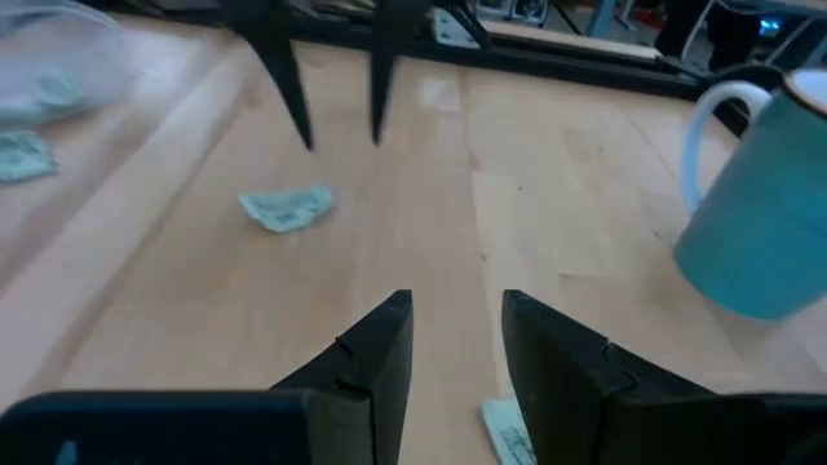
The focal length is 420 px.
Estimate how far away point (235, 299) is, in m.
0.210
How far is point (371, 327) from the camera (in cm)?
8.0
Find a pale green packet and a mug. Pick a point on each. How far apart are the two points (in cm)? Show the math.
Pale green packet: pixel (286, 211), depth ≈ 25.9 cm
Mug: pixel (751, 247), depth ≈ 22.9 cm
Difference across the image ≈ 26.7 cm
Depth difference = 25.9 - 22.9 = 3.0 cm
Distance = sqrt(difference across the image^2 + depth difference^2) = sqrt(26.7^2 + 3.0^2) = 26.9 cm
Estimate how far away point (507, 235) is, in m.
0.275
